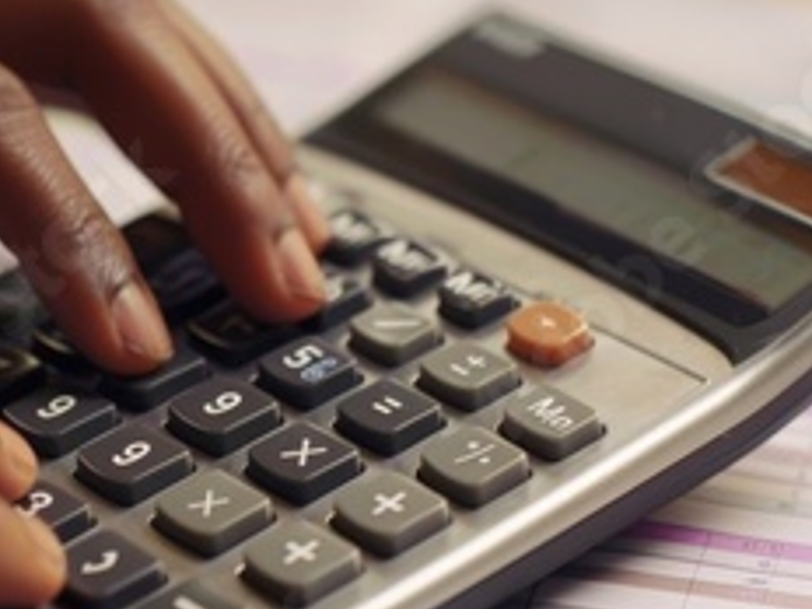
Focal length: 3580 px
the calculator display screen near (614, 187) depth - 45.9 centimeters
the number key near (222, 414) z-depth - 42.1 centimeters
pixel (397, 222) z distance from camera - 46.1 centimeters
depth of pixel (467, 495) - 40.6 centimeters
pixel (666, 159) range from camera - 45.9 centimeters
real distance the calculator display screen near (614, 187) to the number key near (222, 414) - 7.0 centimeters
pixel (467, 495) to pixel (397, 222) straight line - 6.4 centimeters
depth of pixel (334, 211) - 46.3 centimeters
